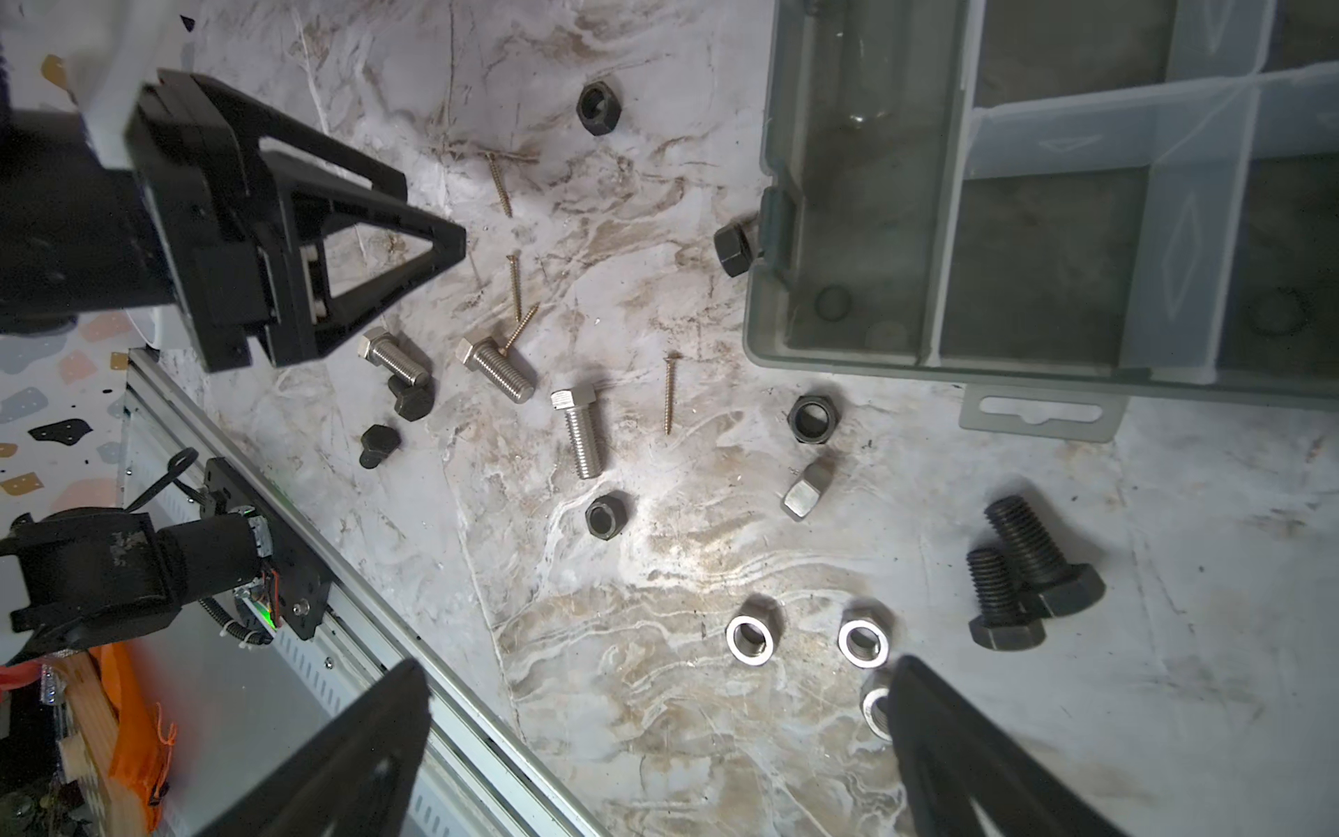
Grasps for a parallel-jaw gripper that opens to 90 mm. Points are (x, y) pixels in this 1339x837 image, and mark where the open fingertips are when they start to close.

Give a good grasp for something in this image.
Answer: [[718, 602], [797, 658]]

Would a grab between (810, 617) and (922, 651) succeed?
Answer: Yes

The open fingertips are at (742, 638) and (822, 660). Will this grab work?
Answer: No

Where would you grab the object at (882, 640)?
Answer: [[817, 622], [914, 647]]

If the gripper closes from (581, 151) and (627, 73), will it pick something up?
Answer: Yes

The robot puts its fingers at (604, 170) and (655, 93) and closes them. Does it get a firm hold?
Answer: No

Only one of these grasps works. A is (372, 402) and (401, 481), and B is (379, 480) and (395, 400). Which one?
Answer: A

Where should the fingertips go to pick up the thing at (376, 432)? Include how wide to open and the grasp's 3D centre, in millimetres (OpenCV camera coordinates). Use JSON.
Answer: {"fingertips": [[382, 406], [394, 474]], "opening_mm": 48, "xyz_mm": [-203, 18, 350]}

